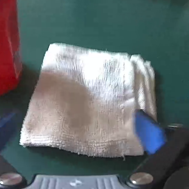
The real width of the white cloth at x=89, y=100 is roughly 13.9 centimetres.
